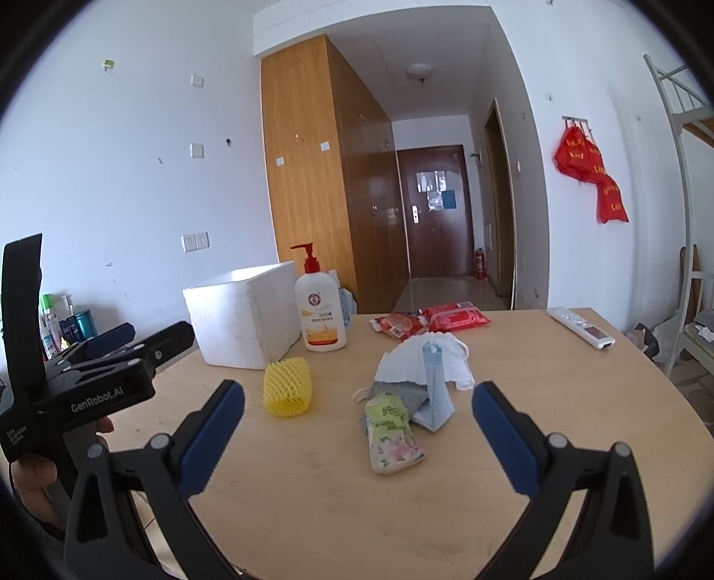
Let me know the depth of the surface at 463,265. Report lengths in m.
3.90
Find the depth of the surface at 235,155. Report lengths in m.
1.43
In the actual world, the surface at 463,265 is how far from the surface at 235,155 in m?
3.45
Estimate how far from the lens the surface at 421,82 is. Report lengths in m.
2.20
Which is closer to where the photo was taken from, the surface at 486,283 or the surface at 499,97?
surface at 499,97
